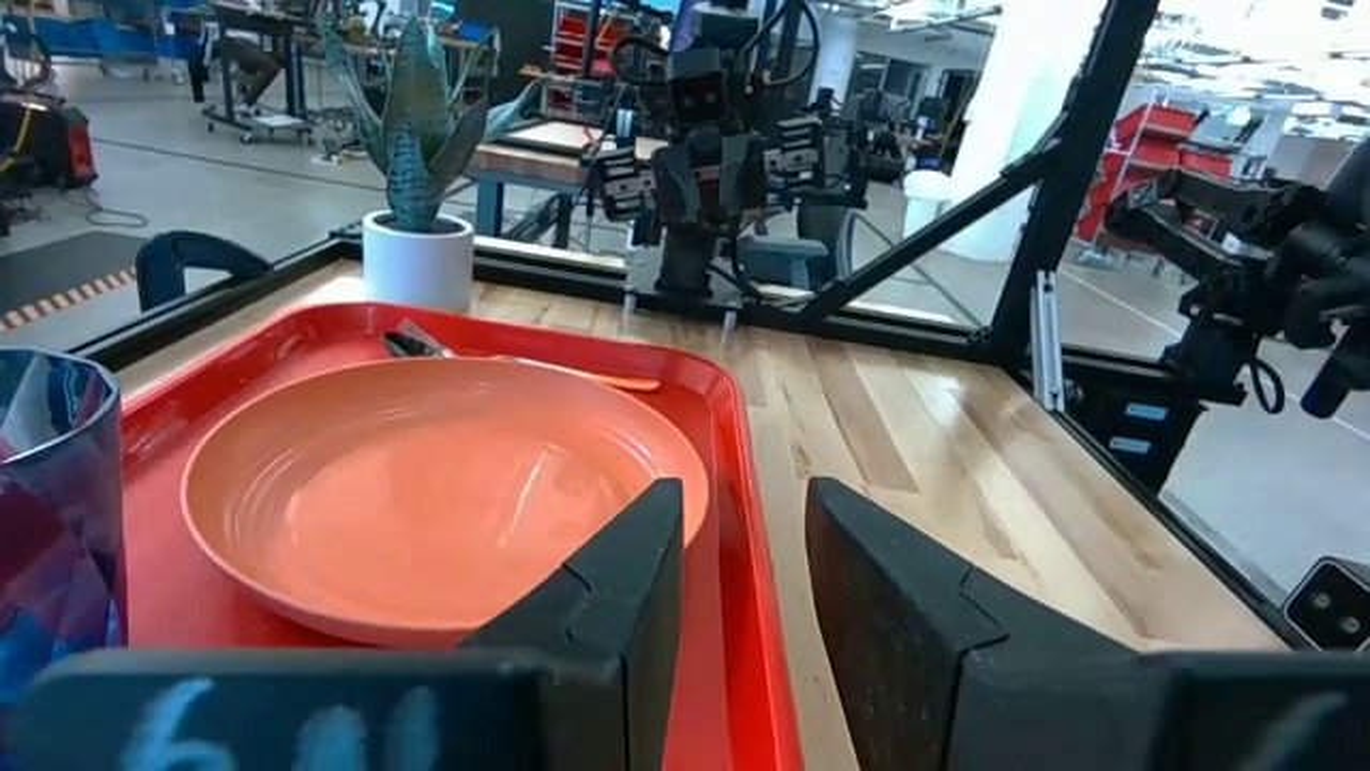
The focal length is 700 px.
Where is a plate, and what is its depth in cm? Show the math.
Position in the image: (397, 489)
Edge pixels: (229, 574), (639, 400)
Span in pixels = sqrt((639 - 229)**2 + (574 - 400)**2) = 445 px
Physical span ~ 24.3 cm
Distance from the camera = focal length * physical span / span in pixels = 700 * 24.3 / 445 = 38.2 cm
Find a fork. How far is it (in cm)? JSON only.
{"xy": [407, 324], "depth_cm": 55.2}
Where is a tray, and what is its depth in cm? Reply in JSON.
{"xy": [735, 731], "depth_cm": 26.9}
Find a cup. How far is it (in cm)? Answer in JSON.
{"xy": [65, 596], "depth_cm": 20.5}
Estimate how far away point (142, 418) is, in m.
0.379
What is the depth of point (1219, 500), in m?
2.670
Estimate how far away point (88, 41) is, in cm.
460.7
